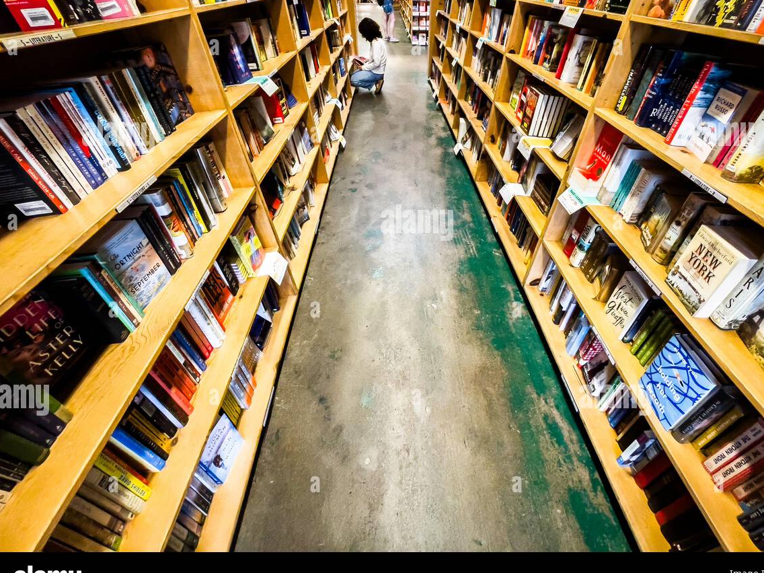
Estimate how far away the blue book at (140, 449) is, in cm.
86.8
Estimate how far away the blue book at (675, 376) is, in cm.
101.5
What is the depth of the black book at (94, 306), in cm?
75.6
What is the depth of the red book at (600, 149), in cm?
139.0
